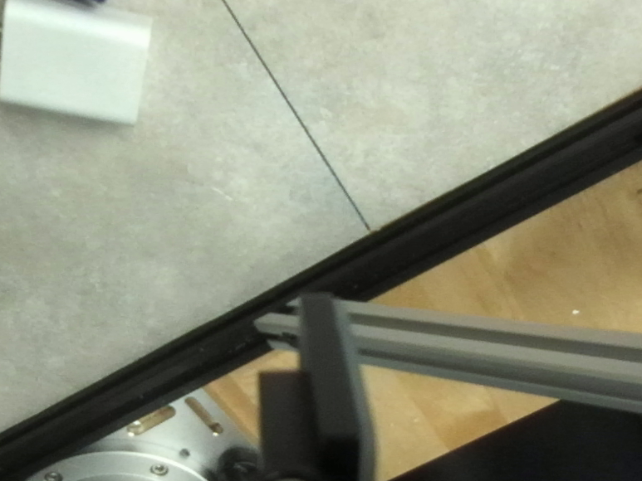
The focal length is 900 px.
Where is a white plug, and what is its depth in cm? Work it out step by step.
Location: (69, 60)
Opposite edges: (45, 109), (63, 3)
Span in the image = √((63 - 45)² + (109 - 3)²) = 108 px
Real span ≈ 3.9 cm
Distance from the camera = focal length · real span / span in the image = 900 · 3.9 / 108 = 32.5 cm
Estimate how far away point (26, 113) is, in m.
0.362
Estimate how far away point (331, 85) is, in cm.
36.4
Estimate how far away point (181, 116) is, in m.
0.367
